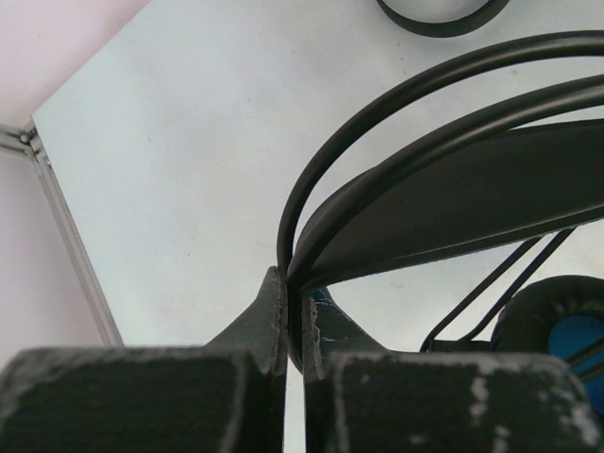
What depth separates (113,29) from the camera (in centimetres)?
57.3

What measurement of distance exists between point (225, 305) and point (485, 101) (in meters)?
0.35

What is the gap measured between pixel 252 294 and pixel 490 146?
0.38m

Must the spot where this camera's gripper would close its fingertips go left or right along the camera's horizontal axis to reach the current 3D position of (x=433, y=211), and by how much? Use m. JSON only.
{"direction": "right", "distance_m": 0.038}

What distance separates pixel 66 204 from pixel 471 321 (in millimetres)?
552

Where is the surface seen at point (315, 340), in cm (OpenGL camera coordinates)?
(0.3, -2.3, -8.3)

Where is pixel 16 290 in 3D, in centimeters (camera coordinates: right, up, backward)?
(-37.0, -8.3, -52.3)

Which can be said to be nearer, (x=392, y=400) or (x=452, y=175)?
(x=392, y=400)

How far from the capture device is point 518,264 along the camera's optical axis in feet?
1.22

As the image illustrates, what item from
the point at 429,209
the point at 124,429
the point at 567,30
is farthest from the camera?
the point at 567,30

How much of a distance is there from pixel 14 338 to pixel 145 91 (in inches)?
13.82

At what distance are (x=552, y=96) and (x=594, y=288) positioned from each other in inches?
5.46

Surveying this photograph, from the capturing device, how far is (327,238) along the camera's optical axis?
0.368ft

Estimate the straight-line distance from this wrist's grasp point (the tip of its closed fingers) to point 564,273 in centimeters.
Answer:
31.8

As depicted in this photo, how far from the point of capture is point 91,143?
573mm

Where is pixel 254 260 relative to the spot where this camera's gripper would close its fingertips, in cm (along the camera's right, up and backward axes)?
(-5.3, -2.2, -31.9)

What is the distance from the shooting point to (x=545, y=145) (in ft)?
0.38

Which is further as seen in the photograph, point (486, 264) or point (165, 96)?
point (165, 96)

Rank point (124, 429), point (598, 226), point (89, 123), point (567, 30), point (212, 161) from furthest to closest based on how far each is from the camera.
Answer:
1. point (89, 123)
2. point (212, 161)
3. point (567, 30)
4. point (598, 226)
5. point (124, 429)

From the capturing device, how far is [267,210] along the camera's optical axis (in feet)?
1.54

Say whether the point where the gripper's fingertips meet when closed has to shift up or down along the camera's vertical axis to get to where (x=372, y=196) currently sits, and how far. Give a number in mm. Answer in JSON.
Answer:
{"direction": "up", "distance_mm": 26}

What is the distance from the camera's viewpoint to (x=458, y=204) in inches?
4.33

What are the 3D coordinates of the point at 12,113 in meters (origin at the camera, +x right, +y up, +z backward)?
(-0.439, 0.171, -0.612)

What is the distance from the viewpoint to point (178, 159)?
517mm

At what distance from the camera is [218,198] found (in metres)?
0.49

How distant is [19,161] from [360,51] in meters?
0.56
